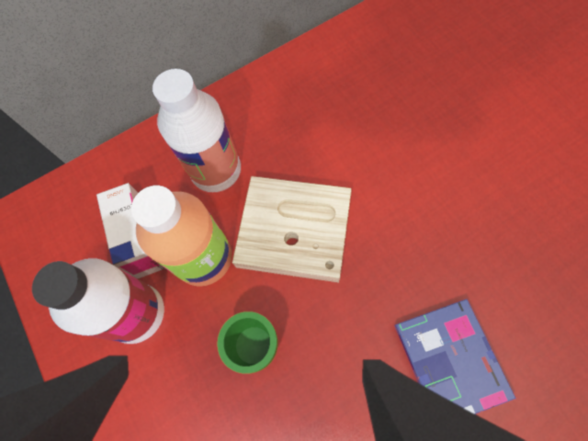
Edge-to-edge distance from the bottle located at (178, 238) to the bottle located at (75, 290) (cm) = 2.3 cm
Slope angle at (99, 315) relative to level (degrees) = 60°
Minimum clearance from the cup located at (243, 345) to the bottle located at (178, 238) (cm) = 4.6 cm
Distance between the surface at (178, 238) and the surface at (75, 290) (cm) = 7.3 cm
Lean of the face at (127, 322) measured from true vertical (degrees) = 0°
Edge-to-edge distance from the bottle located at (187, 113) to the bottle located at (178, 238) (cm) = 3.9 cm
